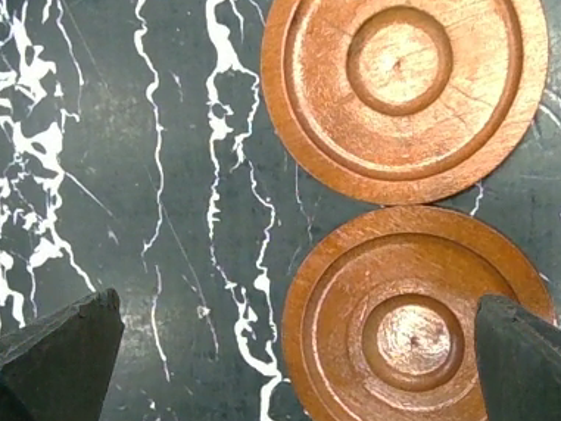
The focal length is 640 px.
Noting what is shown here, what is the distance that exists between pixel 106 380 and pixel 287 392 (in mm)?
147

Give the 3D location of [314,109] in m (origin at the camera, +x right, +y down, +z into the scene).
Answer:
(0.014, -0.040, 0.253)

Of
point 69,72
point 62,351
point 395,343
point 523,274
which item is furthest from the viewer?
point 69,72

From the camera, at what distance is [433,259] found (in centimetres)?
24.4

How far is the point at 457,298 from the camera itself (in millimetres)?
243

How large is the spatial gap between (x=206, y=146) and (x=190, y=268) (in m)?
0.055

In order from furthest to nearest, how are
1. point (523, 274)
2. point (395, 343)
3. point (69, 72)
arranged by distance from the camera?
point (69, 72)
point (395, 343)
point (523, 274)

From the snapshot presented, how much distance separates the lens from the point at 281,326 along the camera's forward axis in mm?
277

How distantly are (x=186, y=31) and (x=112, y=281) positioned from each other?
0.119 m

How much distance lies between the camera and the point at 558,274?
23.6cm

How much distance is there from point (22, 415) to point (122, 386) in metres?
0.212

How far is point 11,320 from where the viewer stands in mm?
326

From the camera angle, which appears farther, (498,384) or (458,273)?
(458,273)

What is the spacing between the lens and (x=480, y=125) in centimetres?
23.3

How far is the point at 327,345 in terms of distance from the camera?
10.25 inches

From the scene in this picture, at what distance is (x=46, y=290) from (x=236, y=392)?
10.7 centimetres

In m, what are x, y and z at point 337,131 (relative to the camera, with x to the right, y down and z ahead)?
(0.023, -0.031, 0.251)

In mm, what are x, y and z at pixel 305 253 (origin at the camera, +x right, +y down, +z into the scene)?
(11, 18, 270)

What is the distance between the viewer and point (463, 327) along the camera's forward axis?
9.55 inches

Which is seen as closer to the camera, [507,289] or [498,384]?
[498,384]

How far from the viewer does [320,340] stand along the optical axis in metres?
0.261

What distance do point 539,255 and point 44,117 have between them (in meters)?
0.229

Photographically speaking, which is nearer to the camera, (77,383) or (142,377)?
(77,383)
